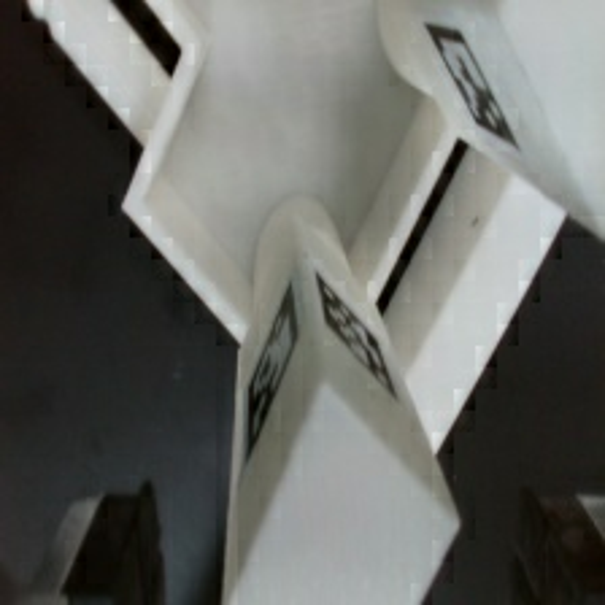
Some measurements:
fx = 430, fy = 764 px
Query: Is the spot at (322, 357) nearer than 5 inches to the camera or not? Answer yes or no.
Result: yes
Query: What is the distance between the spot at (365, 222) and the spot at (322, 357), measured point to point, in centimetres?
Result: approximately 9.0 centimetres
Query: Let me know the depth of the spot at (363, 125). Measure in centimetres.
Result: approximately 15.5 centimetres
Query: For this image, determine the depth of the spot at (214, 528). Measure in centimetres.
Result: approximately 18.3 centimetres
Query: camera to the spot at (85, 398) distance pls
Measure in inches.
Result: approximately 6.5 inches
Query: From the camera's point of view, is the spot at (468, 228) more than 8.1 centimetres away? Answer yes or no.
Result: yes
